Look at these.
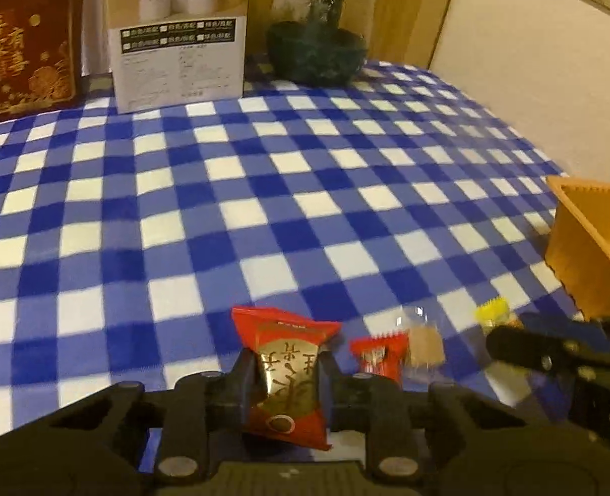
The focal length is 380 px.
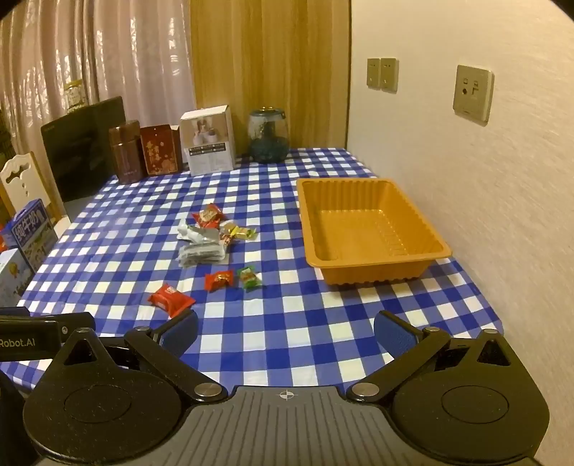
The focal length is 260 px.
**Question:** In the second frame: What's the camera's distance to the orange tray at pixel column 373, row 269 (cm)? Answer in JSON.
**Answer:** {"result_cm": 35.2}

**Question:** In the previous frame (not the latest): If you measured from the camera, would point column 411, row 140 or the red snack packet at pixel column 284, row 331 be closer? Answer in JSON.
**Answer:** {"result": "red snack packet at pixel column 284, row 331"}

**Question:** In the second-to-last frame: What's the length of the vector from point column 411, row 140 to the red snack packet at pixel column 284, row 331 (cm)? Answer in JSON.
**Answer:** {"result_cm": 29.2}

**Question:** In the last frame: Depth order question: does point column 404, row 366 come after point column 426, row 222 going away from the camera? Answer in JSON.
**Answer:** {"result": false}

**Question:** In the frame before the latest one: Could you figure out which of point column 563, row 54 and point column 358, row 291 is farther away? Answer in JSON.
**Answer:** {"result": "point column 563, row 54"}

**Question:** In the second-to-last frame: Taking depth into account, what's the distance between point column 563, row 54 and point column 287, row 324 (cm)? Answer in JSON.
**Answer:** {"result_cm": 52.6}

